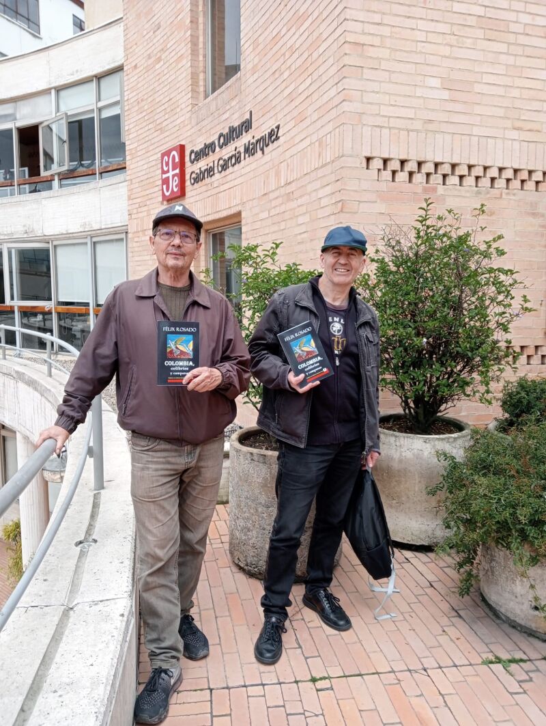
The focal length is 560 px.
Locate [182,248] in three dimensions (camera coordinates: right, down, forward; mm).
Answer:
(-411, -521, 2535)

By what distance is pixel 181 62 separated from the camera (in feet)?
27.5

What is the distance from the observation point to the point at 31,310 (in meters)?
14.1

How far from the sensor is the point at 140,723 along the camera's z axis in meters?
2.43

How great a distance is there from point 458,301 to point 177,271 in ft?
7.03

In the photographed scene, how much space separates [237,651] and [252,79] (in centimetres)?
595

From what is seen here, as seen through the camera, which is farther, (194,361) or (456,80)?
(456,80)

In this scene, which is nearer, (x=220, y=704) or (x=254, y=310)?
(x=220, y=704)

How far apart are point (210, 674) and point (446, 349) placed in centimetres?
251

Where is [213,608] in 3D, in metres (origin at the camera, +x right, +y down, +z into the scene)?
(-0.35, 1.46, 3.33)

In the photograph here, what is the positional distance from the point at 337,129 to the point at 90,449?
3258mm

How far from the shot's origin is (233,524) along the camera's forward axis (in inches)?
147

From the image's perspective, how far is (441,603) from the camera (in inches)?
133

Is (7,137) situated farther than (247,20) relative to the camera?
Yes

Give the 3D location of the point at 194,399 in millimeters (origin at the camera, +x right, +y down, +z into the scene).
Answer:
(-357, 168, 2549)

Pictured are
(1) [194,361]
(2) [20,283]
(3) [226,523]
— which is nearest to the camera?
(1) [194,361]

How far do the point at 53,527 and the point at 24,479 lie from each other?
38.7 inches

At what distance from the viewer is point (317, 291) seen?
304 cm

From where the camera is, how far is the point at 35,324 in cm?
1411

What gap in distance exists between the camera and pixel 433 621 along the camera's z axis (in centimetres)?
320

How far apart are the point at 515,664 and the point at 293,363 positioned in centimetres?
189

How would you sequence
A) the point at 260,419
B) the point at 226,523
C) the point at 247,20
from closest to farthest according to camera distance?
the point at 260,419 < the point at 226,523 < the point at 247,20

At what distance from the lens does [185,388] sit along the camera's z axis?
251 centimetres
